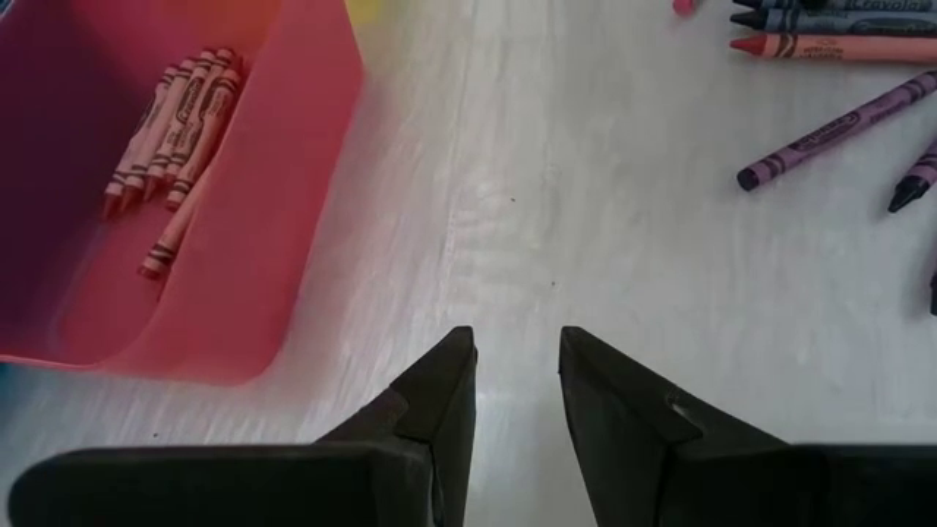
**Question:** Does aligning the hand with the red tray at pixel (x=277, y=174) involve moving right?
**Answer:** no

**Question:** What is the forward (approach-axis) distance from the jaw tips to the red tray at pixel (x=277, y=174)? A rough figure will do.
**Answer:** around 0.07 meters

